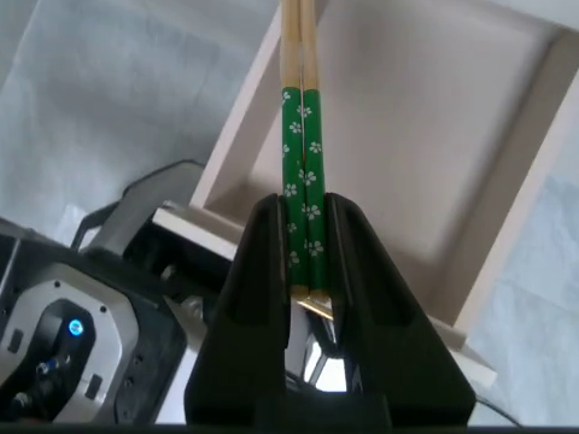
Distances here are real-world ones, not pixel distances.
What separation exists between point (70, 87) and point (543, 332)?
1.315 m

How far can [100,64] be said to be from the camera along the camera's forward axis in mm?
1044

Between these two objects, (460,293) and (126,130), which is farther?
(126,130)

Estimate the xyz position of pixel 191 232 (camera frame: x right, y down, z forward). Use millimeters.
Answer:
(-103, 16, 406)

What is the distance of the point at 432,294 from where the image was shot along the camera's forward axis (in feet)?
1.841

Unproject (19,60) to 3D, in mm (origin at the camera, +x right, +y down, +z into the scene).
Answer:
(-760, -440, 1075)

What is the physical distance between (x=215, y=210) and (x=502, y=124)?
0.407 m

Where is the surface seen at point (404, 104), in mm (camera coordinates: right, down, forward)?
(163, -160, 567)

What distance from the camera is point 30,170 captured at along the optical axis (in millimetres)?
1088

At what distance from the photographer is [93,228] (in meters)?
0.797

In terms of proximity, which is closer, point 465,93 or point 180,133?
point 465,93

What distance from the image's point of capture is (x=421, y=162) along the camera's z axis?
1.886 feet

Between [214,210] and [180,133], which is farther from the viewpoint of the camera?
[180,133]

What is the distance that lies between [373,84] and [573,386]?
784 mm

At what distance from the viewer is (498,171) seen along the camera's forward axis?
1.736 feet

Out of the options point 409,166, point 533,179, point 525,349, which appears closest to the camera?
point 533,179

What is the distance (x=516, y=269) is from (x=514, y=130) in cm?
46.2

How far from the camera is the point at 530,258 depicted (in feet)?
2.850

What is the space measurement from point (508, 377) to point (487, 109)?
0.635 metres

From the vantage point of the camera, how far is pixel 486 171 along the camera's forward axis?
558 millimetres

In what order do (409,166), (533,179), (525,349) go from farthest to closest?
1. (525,349)
2. (409,166)
3. (533,179)

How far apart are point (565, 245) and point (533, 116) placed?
52.0 cm

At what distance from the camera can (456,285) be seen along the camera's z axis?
1.628ft
